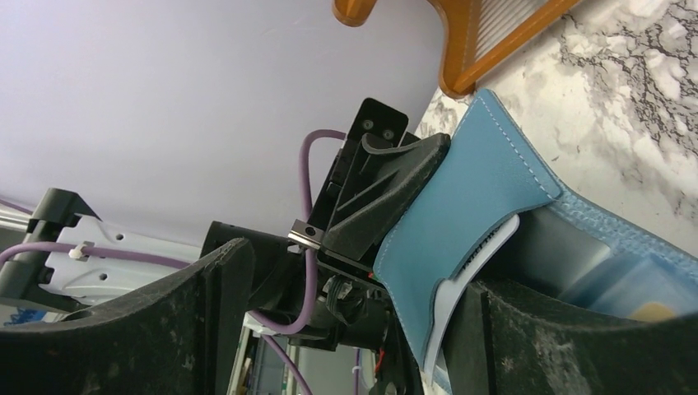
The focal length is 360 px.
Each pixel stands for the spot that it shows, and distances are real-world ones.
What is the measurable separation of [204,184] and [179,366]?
625 millimetres

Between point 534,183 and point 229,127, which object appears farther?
point 229,127

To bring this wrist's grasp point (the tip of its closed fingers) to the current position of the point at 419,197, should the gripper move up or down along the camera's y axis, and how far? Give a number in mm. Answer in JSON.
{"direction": "up", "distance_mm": 20}

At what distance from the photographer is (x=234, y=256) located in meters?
0.124

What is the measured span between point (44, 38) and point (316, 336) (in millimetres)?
565

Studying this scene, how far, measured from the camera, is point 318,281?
24.5 centimetres

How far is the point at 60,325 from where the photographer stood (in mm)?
58

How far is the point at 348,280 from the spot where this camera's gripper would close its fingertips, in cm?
9.0

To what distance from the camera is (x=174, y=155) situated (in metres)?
0.623

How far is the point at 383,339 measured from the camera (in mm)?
439

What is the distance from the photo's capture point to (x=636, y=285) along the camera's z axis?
0.084 metres

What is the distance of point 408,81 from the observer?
1.813 feet

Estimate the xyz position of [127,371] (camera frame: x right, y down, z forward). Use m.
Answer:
(-0.042, 0.032, 0.066)

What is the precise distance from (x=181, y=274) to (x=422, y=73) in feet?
1.698

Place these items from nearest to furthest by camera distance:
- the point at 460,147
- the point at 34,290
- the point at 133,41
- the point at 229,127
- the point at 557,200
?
the point at 557,200
the point at 460,147
the point at 34,290
the point at 133,41
the point at 229,127

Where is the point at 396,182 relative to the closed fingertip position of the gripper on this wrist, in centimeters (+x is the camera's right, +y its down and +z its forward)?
(2.6, -2.7, 1.6)

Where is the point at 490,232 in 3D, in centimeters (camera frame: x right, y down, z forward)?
(4.2, 1.0, 10.8)

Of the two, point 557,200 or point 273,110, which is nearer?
point 557,200

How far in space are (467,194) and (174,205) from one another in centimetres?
68.6

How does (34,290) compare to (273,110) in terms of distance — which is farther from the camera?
(273,110)

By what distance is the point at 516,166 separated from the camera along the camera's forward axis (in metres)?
0.105

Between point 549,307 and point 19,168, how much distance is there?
0.846 metres

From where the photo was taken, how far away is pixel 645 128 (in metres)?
0.200

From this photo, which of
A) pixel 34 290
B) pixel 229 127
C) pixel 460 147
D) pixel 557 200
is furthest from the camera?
pixel 229 127

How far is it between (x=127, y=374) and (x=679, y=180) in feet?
0.781

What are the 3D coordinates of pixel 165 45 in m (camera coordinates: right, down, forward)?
(-0.267, -0.222, 0.510)

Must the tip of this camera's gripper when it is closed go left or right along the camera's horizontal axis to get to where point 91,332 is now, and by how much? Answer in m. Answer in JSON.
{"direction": "left", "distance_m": 0.037}
